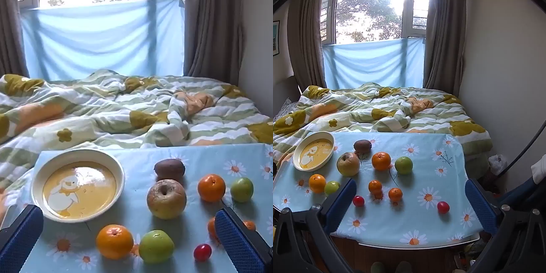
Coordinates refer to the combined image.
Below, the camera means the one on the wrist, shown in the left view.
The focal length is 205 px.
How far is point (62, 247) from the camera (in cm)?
32.2
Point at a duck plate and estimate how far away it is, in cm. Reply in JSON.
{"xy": [39, 185], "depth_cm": 41.3}
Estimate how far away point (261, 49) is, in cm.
104.4
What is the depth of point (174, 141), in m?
0.79
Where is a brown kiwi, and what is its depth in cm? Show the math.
Location: (170, 168)
Edges: (154, 170), (185, 170)
Apparent span = 185 - 154 = 31 px
Physical span ≈ 6.7 cm
Distance = focal length × physical span / apparent span = 205 × 6.7 / 31 = 44.3 cm
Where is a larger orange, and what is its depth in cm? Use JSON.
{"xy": [115, 241], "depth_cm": 28.7}
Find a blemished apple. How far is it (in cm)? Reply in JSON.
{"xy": [166, 198], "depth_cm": 33.2}
